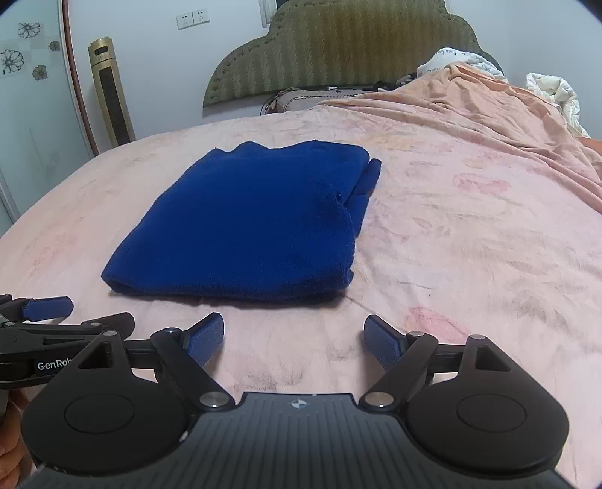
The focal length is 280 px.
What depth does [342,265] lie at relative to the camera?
0.555ft

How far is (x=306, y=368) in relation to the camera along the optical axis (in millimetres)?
151

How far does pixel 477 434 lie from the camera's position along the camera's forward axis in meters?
0.04

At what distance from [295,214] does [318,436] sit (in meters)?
0.19

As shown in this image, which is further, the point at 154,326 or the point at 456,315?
the point at 154,326

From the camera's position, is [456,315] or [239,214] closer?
[456,315]

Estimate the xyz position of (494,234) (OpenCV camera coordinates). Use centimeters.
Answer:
(18.4, -1.7, 21.8)

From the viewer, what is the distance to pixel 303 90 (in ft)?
4.27

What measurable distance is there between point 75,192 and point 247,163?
1.535ft

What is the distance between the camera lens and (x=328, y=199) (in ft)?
0.69

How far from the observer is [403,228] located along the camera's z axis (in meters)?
0.24

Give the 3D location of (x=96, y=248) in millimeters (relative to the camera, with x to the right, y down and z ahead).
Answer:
(-247, -4, 279)

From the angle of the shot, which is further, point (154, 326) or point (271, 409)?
point (154, 326)

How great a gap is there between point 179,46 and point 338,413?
1679 mm

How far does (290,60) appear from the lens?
1.25 metres

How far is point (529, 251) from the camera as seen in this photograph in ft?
0.63

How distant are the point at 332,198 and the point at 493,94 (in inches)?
28.07
